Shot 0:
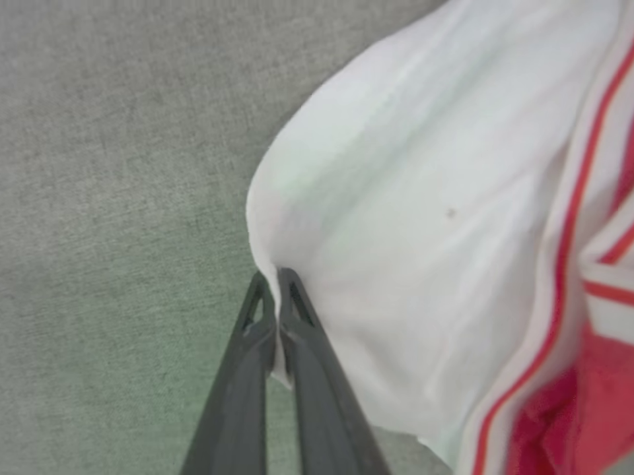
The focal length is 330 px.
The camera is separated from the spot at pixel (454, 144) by 3.6 in.
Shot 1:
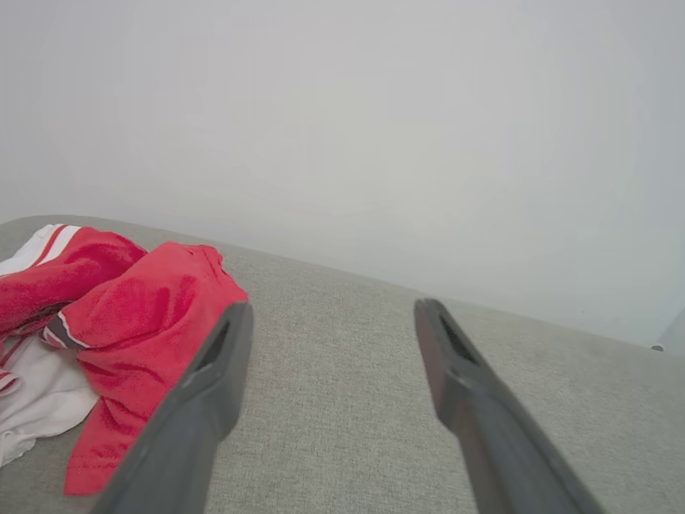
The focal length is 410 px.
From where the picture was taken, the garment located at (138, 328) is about 8.7 in away.
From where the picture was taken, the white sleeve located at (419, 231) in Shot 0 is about 3.7 in away.
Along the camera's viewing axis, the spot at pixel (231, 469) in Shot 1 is 9.0 in out.
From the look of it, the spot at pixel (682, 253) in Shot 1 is 25.3 in from the camera.
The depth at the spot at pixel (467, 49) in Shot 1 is 19.2 in.
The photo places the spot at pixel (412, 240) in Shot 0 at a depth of 3.7 in.
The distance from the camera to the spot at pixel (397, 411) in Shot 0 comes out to 3.9 in.
